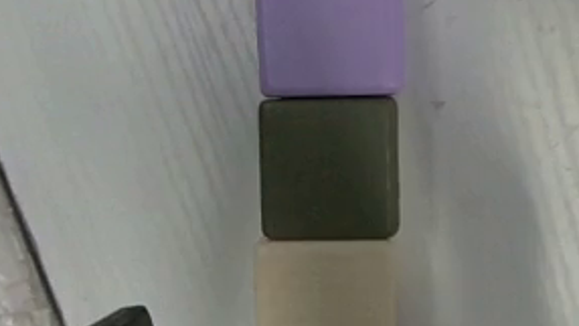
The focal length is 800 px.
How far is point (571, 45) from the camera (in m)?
0.189
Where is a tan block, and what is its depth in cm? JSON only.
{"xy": [326, 294], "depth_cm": 16.8}
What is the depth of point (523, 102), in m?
0.191
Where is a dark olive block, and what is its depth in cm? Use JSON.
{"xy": [331, 148], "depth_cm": 16.3}
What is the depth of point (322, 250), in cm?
16.6
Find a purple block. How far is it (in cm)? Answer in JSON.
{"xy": [331, 5], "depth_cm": 16.0}
